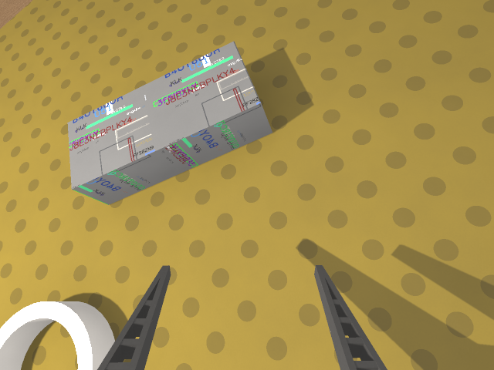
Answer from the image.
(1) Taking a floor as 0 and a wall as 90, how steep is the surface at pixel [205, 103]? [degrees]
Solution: 0°
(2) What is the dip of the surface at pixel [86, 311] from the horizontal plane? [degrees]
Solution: 90°
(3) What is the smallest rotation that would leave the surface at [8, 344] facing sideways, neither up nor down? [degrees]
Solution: 1°
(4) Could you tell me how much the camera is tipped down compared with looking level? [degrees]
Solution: 64°
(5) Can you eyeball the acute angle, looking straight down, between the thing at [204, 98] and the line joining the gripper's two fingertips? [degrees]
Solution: 18°
